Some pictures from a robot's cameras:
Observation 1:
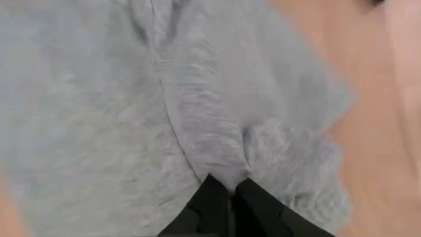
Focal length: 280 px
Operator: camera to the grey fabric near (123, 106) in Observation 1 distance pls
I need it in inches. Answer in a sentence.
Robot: The grey fabric near (123, 106) in Observation 1 sits about 6.0 in away.
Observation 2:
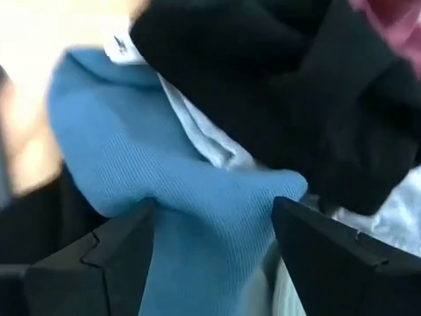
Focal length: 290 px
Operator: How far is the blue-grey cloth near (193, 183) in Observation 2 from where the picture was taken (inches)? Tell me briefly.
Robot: Close to 4.3 in.
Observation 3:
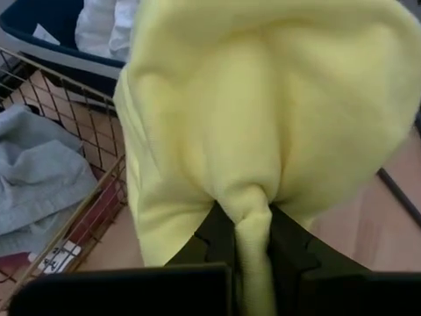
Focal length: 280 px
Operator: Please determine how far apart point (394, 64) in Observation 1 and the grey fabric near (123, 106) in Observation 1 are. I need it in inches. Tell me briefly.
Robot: About 6.8 in apart.
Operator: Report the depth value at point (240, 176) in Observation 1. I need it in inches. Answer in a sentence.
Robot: Its depth is about 3.9 in.
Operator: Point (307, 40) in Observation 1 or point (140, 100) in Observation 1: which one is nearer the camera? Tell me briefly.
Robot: Going with point (140, 100) in Observation 1.
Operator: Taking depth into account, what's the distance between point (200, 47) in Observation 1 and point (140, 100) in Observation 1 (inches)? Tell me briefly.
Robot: Approximately 1.7 in.
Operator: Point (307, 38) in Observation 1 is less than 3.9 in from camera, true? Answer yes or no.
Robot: no
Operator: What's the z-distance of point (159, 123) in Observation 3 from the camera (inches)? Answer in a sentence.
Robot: I'd estimate 3.8 in.
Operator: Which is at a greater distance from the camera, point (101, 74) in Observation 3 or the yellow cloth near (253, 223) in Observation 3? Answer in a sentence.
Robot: Point (101, 74) in Observation 3 is further away.
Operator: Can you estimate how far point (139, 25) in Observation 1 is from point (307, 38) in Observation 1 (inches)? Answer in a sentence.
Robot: That's roughly 4.0 in.
